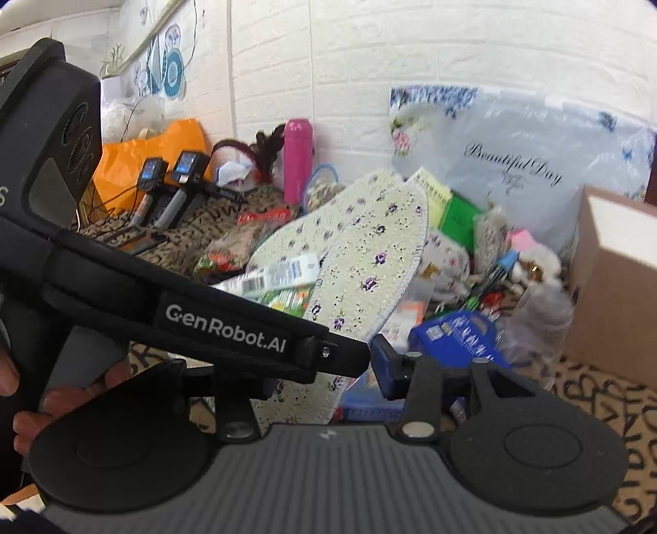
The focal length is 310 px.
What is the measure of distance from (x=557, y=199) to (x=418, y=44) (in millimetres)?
366

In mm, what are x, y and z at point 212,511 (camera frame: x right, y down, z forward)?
(-18, 37, 34)

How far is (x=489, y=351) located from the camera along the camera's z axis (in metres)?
0.217

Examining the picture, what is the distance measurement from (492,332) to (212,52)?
1.071 metres

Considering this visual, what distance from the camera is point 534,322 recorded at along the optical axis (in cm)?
18.8

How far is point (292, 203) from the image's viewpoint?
0.669 meters

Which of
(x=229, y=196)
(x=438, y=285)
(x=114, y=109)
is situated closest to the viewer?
(x=438, y=285)

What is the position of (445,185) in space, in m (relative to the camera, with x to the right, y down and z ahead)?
(0.205, -0.155, 0.512)

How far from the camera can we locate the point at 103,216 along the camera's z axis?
2.368ft

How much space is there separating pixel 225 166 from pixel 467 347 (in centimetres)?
80.8

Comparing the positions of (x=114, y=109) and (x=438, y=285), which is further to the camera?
(x=114, y=109)

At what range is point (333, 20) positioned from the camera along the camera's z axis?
0.499 m

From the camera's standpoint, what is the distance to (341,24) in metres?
0.497

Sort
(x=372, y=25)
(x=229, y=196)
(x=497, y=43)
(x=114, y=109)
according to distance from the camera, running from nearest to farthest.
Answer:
(x=497, y=43) → (x=372, y=25) → (x=229, y=196) → (x=114, y=109)

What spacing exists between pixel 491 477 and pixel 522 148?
19.70 inches

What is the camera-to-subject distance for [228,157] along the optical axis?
86.8 cm

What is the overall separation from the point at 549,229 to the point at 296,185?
1.689 ft

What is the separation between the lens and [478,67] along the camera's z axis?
390mm

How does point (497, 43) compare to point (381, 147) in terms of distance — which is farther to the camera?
point (381, 147)

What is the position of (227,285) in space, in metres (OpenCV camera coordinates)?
(-0.116, 0.016, 0.328)

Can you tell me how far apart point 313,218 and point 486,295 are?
0.742 ft

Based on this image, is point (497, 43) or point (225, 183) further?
point (225, 183)

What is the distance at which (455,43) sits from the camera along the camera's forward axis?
15.40 inches
